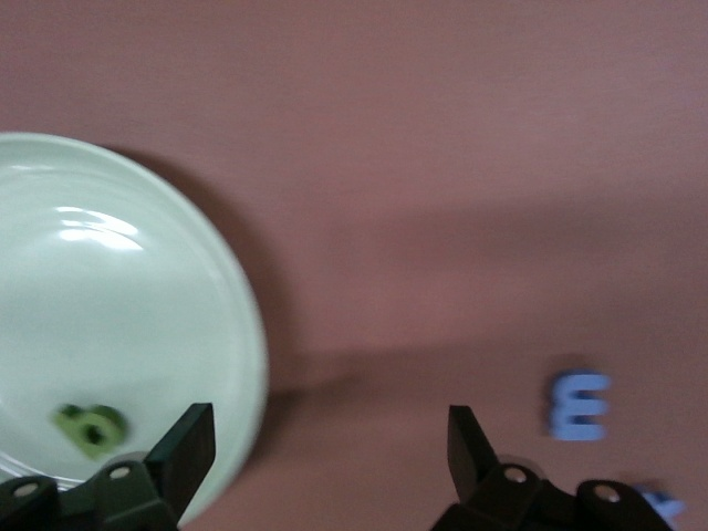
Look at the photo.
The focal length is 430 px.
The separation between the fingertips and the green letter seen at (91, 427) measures 14 centimeters.
